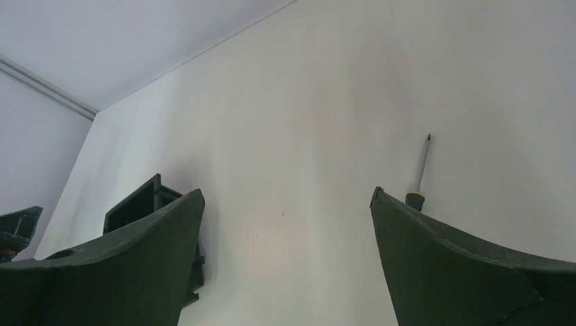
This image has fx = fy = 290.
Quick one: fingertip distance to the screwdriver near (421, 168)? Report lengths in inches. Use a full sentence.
The distance from the fingertips to the screwdriver near (421, 168) is 8 in.
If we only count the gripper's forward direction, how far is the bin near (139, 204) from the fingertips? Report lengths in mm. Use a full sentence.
Counting only the direction the gripper points, the bin near (139, 204) is ahead of the jaw tips by 149 mm.
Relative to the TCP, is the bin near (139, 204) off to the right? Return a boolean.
False
